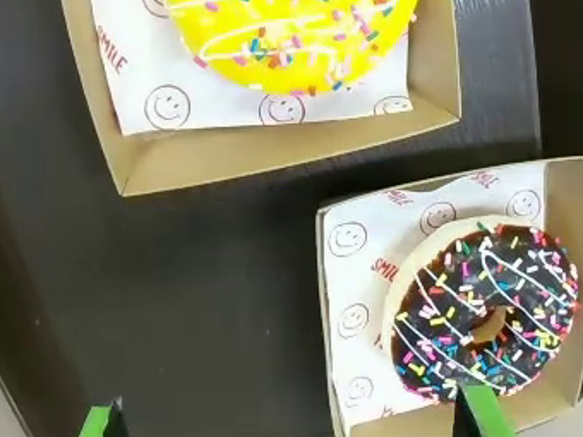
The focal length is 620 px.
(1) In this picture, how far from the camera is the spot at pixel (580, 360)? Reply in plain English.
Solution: It's roughly 11.4 inches from the lens.
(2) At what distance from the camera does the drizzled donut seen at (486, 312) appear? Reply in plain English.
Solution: 10.3 inches from the camera.
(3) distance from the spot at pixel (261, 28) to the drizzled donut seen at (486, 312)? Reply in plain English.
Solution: Roughly 6.1 inches in a straight line.
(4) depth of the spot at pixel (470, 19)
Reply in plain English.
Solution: 9.8 inches from the camera.
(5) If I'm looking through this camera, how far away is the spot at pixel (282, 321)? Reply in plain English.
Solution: About 11.3 inches.
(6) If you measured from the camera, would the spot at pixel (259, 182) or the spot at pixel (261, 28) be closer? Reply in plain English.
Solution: Looks like the spot at pixel (261, 28).
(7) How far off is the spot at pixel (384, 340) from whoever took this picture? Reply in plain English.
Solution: Depth: 10.5 inches.
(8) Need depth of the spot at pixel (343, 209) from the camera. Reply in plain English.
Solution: Around 9.2 inches.
